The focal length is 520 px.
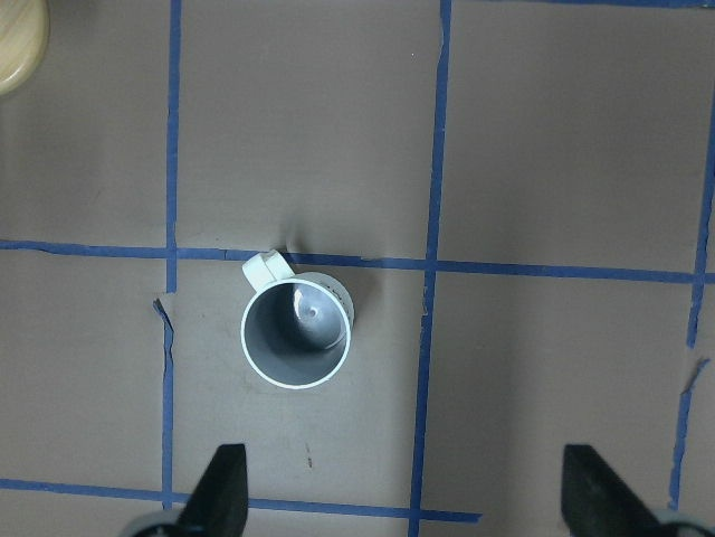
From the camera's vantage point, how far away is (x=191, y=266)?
0.48 meters

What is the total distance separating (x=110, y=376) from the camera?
0.49 meters

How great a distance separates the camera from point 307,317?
0.48 metres

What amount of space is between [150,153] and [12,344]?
22.5 centimetres

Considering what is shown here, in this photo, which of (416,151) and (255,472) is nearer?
(416,151)

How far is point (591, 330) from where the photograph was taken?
1.546 feet

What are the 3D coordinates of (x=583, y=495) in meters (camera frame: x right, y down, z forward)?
(0.051, 0.053, 0.122)

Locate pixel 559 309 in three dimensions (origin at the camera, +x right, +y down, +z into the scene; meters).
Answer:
(0.173, 0.037, 0.470)

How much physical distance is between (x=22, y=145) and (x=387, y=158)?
32.8cm

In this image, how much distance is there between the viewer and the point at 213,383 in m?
0.49

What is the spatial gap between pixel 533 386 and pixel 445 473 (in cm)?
11.7

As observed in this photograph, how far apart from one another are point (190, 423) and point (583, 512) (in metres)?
0.44

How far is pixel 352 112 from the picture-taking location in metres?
0.46

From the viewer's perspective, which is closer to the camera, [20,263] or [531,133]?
[531,133]

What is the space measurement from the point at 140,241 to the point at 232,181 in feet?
0.34

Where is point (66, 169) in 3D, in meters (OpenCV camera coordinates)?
(-0.271, -0.089, 0.470)

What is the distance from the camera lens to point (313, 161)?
462 mm

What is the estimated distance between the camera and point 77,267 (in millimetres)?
481

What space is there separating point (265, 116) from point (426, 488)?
1.220ft

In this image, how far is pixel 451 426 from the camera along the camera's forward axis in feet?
1.60
